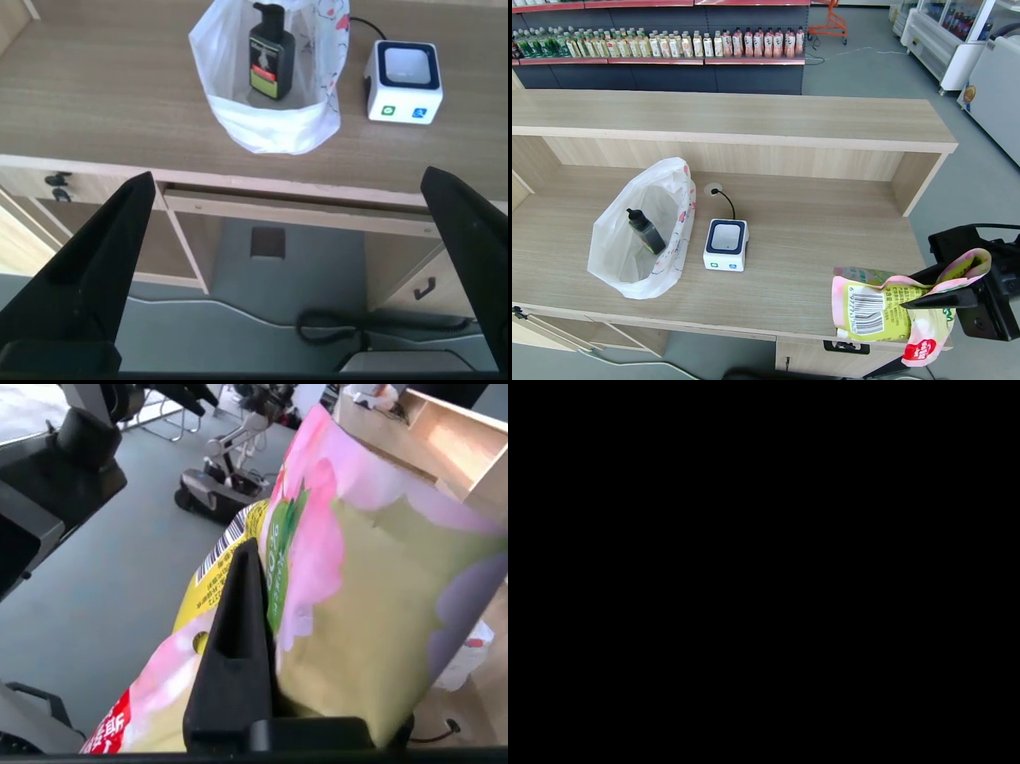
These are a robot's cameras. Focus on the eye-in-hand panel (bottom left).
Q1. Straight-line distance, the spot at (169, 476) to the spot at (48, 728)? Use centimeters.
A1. 198.4 centimeters

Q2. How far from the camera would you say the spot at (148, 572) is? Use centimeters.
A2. 163.3 centimeters

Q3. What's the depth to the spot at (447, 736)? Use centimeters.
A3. 58.1 centimeters

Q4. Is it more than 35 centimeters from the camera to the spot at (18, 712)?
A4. Yes

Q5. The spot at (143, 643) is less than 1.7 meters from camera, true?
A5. Yes

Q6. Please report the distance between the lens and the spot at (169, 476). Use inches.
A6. 97.4 inches

